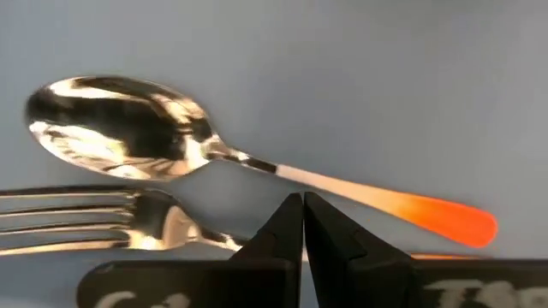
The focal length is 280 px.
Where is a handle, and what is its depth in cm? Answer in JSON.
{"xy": [459, 222], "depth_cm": 12.1}
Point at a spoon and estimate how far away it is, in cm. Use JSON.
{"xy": [115, 123], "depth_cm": 10.5}
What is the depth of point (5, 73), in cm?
10.2
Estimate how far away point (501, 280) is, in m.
0.035
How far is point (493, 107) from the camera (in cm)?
11.0
